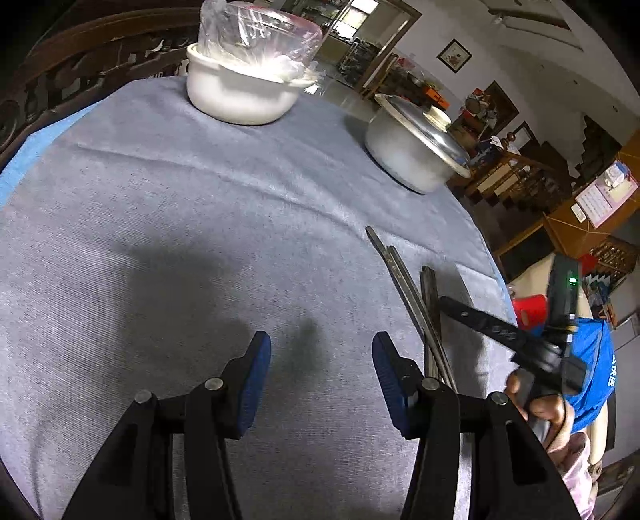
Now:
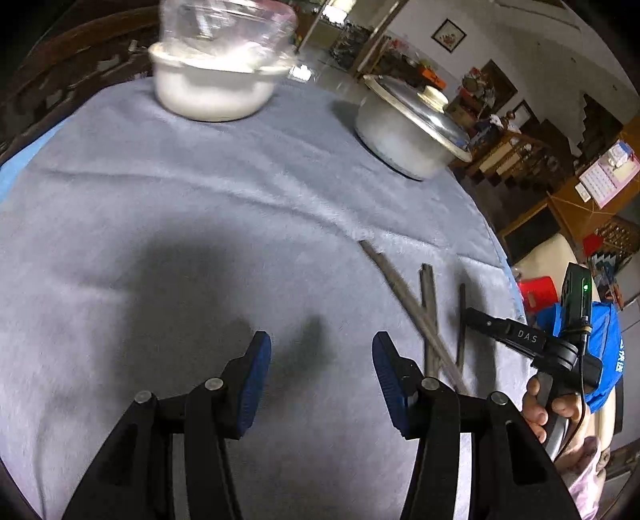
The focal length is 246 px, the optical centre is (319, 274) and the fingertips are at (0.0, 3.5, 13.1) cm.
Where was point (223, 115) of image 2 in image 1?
[250, 119]
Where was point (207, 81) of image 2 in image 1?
[240, 86]
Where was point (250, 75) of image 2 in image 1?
[280, 85]
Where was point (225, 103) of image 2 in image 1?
[254, 108]
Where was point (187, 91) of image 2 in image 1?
[220, 93]
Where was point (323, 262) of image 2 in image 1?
[335, 257]
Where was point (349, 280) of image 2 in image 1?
[357, 276]
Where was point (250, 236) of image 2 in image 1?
[274, 228]
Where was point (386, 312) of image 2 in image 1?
[387, 311]
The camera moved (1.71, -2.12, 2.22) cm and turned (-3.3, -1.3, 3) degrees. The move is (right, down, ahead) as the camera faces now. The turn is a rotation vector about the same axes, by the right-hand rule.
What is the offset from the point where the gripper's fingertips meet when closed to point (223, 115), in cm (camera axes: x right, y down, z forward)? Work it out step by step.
Match in image 1: (250, 119)
Lens distortion: too large to triangulate
Depth by eye: about 21.7 cm
Right of the camera: about -10.7 cm
Down from the camera: about -17.9 cm
Offset = (right, down, depth) - fingertips = (-10.7, -17.9, 21.7) - (0.0, 3.5, 13.1) = (-10.7, -21.4, 8.6) cm
Would the fingertips close on that exact spot? no
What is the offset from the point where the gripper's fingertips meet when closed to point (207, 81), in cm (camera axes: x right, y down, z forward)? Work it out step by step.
Match in image 1: (240, 86)
Lens distortion: too large to triangulate
Depth by eye: about 16.4 cm
Right of the camera: about -10.9 cm
Down from the camera: about -18.8 cm
Offset = (right, down, depth) - fingertips = (-10.9, -18.8, 16.4) - (0.0, 3.5, 13.1) = (-10.9, -22.3, 3.3) cm
Would the fingertips close on that exact spot? no
